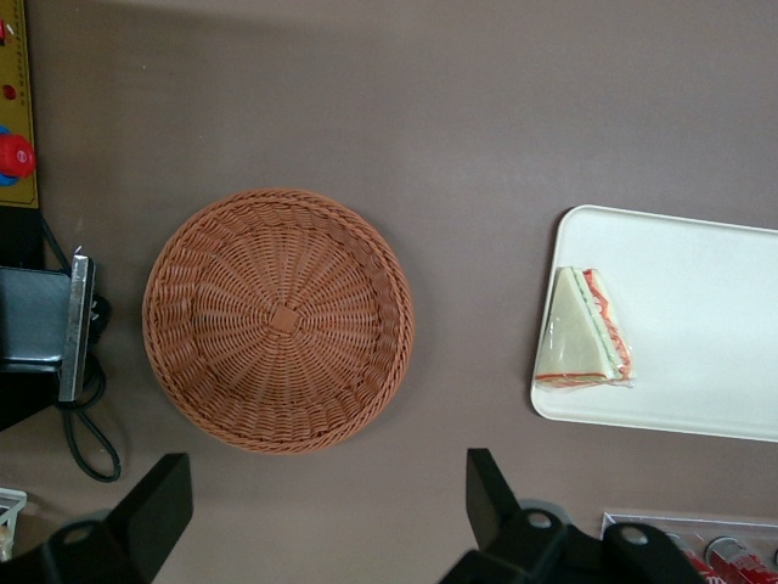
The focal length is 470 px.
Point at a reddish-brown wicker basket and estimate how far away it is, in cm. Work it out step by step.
Location: (280, 309)
Edges: (144, 321), (412, 321)
Size in the image = 412 - 144 = 268 px
True size ≈ 28.8 cm
Depth = focal length × true size / size in the image = 470 × 28.8 / 268 = 50.5 cm
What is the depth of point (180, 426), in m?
0.578
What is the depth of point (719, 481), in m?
0.620
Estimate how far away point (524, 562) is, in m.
0.087
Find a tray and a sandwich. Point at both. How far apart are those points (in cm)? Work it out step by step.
Tray: pixel (693, 285), depth ≈ 58.1 cm
Sandwich: pixel (585, 352), depth ≈ 53.0 cm
Offset in the image plane ≈ 17.4 cm
Depth offset = 58.1 - 53.0 = 5.1 cm
Straight-line distance = √(offset in the image plane² + depth offset²) = √(17.4² + 5.1²) = 18.1 cm
